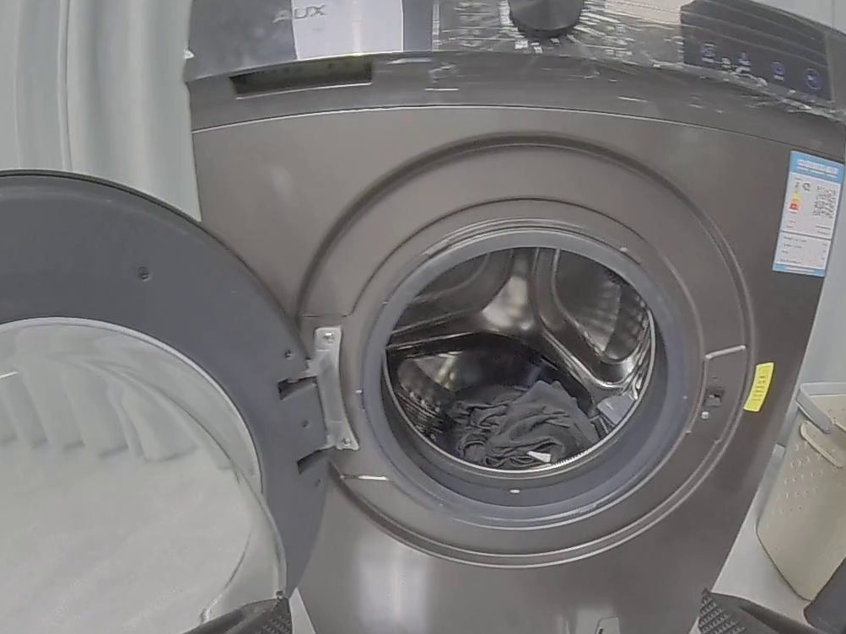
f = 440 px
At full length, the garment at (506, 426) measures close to 19.7cm.
